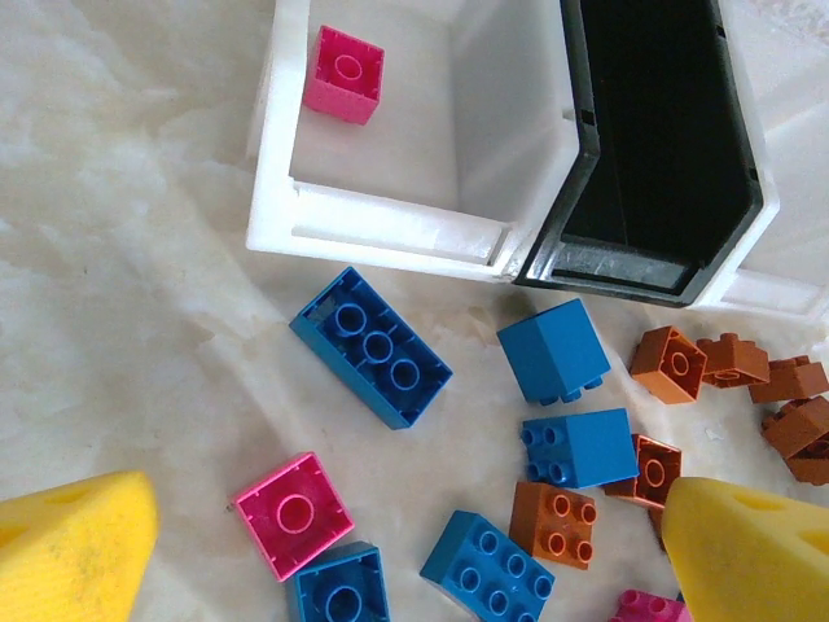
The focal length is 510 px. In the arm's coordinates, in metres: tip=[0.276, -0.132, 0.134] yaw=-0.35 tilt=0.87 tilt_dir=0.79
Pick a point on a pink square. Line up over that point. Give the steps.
Pink square: at (292, 515)
Spot straight below the gripper: (281, 490)
Offset right in the image ≈ 0.004 m
Offset up in the image ≈ -0.009 m
Image right, in the arm's axes = (cos(yaw), sin(yaw)) = (cos(-0.35), sin(-0.35)) = (0.939, -0.343)
Image up, in the arm's axes = (-sin(yaw), cos(yaw)) = (0.343, 0.939)
Move = offset right × image right + offset up × image up = 0.004 × (0.939, -0.343) + (-0.009) × (0.343, 0.939) = (0.001, -0.010) m
Goal = tip + move = (0.276, -0.132) + (0.001, -0.010) = (0.277, -0.142) m
Distance to move = √(0.001² + (-0.010)²) = 0.010 m
Lined up before the move (within 0.02 m)? 0.010 < 0.02, so yes
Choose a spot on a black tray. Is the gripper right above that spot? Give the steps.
Black tray: at (647, 128)
Spot straight below the gripper: (281, 490)
Offset right in the image ≈ 0.203 m
Offset up in the image ≈ 0.209 m
Image right, in the arm's axes = (cos(yaw), sin(yaw)) = (cos(-0.35), sin(-0.35)) = (0.939, -0.343)
Image up, in the arm's axes = (-sin(yaw), cos(yaw)) = (0.343, 0.939)
Move = offset right × image right + offset up × image up = 0.203 × (0.939, -0.343) + 0.209 × (0.343, 0.939) = (0.262, 0.127) m
Goal = tip + move = (0.276, -0.132) + (0.262, 0.127) = (0.538, -0.005) m
Distance to move = √(0.262² + 0.127²) = 0.291 m
Lined up (within 0.02 m)? 0.291 ≥ 0.02, so no
